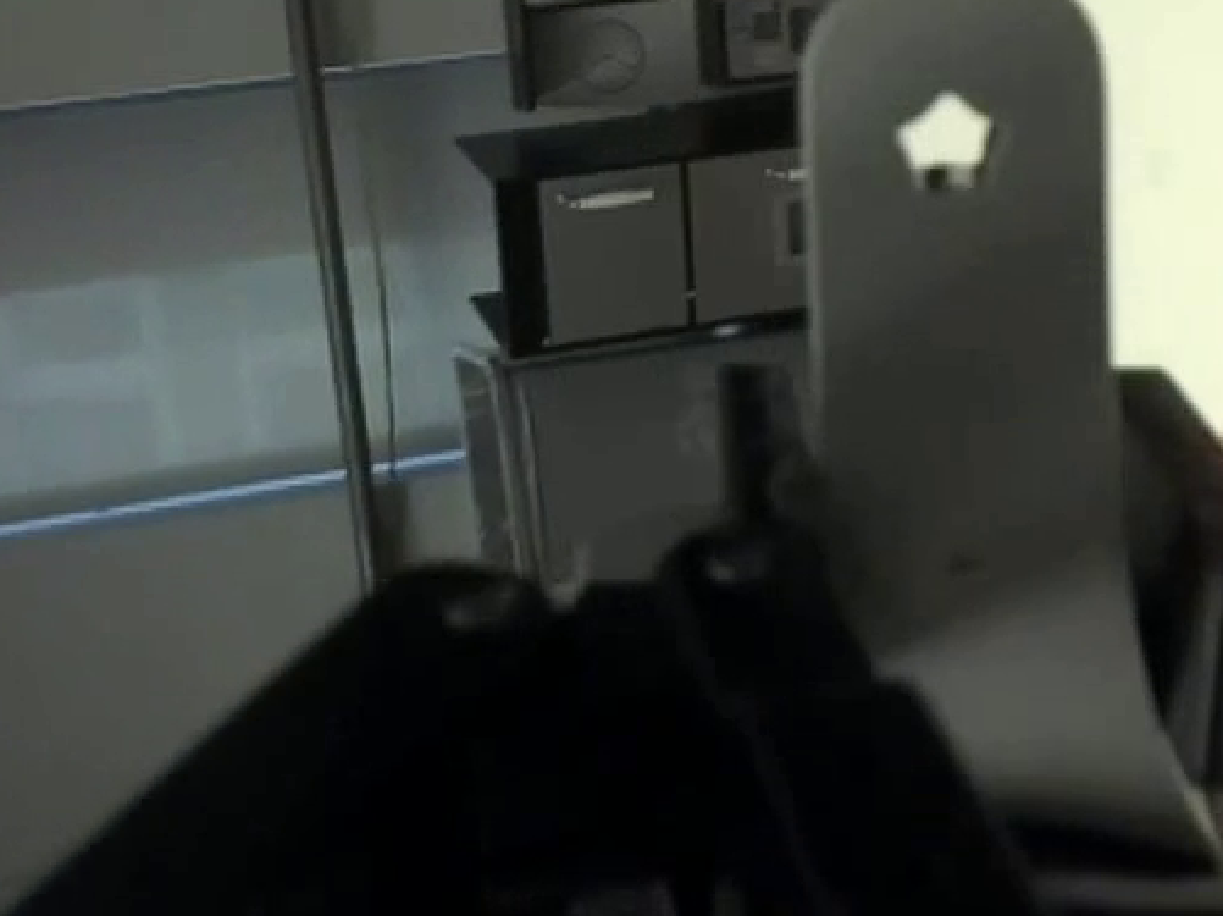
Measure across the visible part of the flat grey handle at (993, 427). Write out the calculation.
Actual span ≈ 2.5 cm
Edges: (810, 458), (1121, 407)
Apparent span = √((1121 − 810)² + (458 − 407)²) = 315 px
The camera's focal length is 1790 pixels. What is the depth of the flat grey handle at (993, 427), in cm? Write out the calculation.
Depth = focal length × actual span ÷ apparent span = 1790 × 2.5 ÷ 315 = 14.2 cm
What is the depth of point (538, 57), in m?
2.703
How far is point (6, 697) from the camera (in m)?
3.229
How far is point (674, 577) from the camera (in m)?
0.127
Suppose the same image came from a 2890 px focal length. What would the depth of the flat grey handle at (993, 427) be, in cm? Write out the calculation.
Depth = focal length × actual span ÷ apparent span = 2890 × 2.5 ÷ 315 = 22.9 cm
